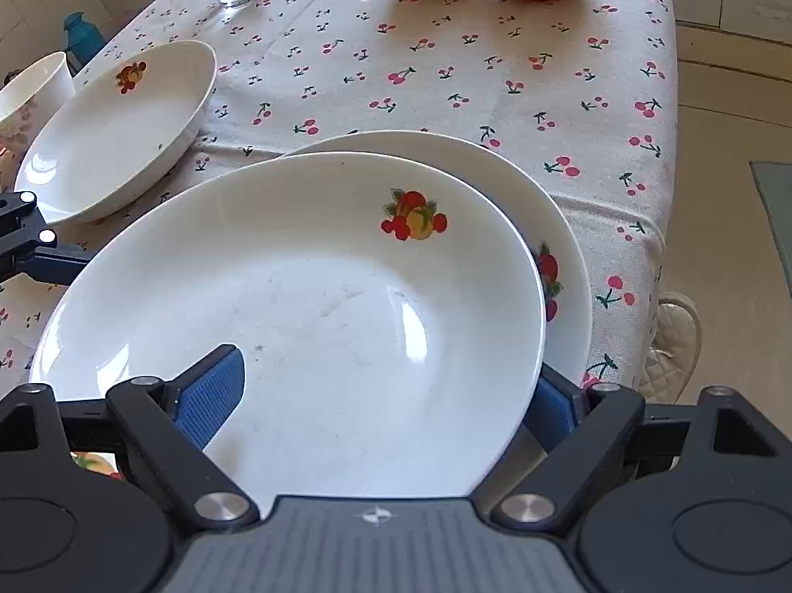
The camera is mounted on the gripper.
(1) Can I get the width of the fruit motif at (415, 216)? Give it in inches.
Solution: 0.8 inches
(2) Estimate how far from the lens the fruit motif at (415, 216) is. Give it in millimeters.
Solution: 170 millimeters
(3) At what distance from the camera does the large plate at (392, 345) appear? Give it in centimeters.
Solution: 16.0 centimeters
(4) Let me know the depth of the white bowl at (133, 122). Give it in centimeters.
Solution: 38.1 centimeters
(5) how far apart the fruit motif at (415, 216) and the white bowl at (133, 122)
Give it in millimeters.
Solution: 311 millimeters
